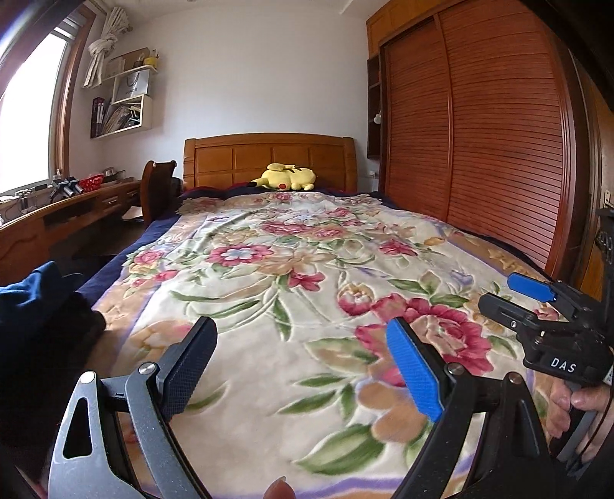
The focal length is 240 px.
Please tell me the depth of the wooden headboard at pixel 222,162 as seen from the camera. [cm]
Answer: I'd say 165.7 cm.
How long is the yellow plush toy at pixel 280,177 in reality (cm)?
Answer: My estimate is 37.3 cm.
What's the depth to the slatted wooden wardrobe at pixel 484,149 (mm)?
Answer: Somewhere near 741 mm.
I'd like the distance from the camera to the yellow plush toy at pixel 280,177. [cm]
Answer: Maybe 159.0 cm.
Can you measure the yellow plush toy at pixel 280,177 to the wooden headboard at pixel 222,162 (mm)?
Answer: Estimated: 496 mm.
